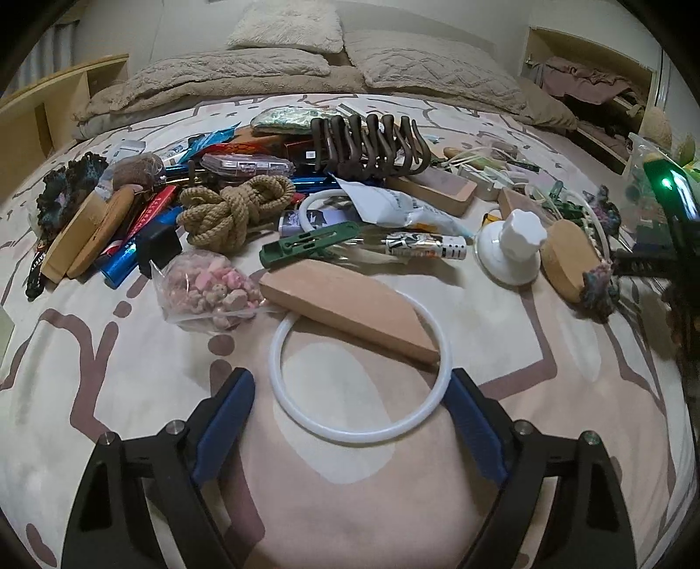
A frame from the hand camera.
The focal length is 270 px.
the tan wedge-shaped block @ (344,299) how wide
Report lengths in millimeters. Around 28 millimeters across.
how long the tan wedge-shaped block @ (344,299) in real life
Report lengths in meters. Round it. Around 0.08 meters long.
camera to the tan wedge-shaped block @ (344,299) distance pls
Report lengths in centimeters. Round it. About 12 centimeters.
